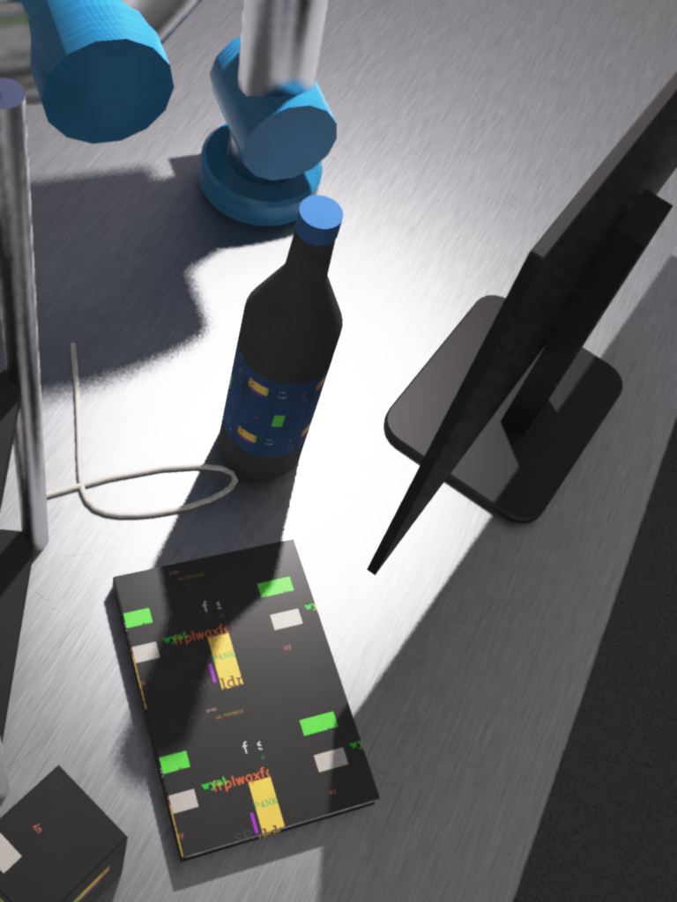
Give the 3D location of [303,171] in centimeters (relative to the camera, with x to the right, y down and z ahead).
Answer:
(-3.4, -27.3, 109.4)

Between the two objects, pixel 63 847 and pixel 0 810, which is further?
pixel 0 810

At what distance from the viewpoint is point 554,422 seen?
1.07m

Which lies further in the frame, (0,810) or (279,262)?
(279,262)

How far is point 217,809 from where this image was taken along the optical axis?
814mm

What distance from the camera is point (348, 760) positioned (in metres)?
0.85

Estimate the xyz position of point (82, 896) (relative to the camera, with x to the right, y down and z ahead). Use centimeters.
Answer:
(-16.4, 28.5, 71.6)

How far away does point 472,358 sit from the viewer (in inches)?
42.79

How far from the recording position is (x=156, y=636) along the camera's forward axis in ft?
2.86

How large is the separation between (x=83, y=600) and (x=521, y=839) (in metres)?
0.39

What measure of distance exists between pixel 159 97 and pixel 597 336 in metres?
0.54

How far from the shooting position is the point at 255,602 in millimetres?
902

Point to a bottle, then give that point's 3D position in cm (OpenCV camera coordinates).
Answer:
(284,351), at (-4.0, -7.3, 82.4)

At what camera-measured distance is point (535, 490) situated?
1.02m

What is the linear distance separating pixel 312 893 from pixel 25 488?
0.36 meters

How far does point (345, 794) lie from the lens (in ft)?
2.75

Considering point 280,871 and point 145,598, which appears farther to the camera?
point 145,598

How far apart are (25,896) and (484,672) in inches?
16.32
